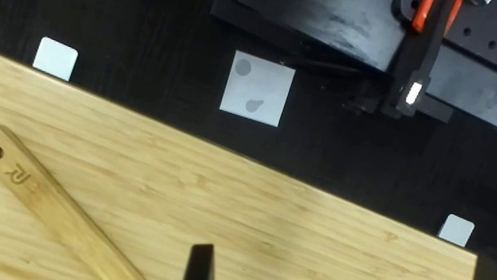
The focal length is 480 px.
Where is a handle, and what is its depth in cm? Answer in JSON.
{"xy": [66, 218], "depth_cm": 31.1}
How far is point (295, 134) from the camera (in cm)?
123.4
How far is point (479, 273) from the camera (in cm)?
15.8
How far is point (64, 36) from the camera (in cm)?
112.2
